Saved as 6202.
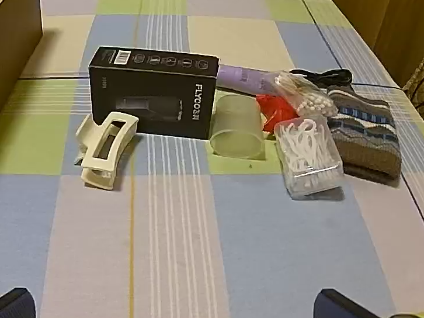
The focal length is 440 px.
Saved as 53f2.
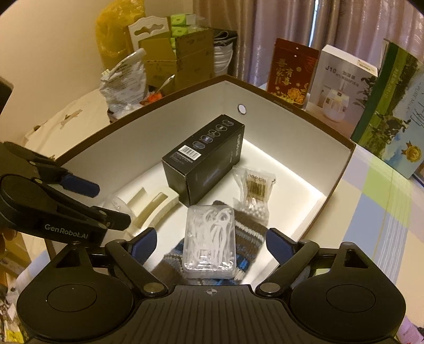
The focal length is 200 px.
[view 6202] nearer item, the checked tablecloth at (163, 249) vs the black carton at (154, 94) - The checked tablecloth.
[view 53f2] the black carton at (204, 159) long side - 0.134 metres.
